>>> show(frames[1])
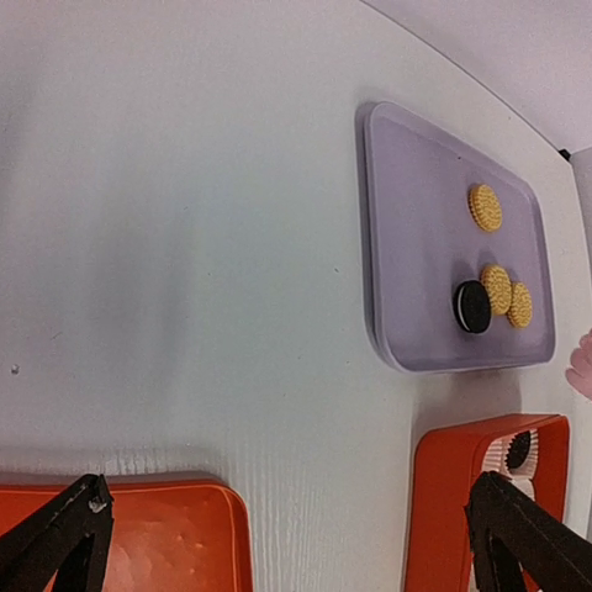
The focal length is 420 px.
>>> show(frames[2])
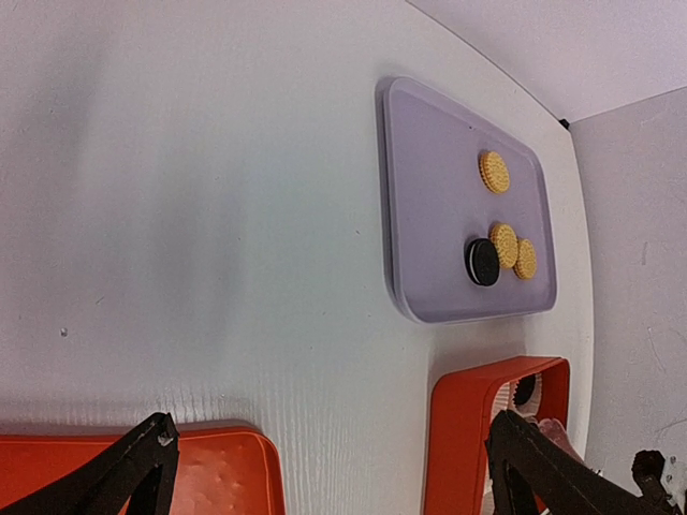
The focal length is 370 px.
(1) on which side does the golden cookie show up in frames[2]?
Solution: right
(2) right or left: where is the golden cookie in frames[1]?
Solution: right
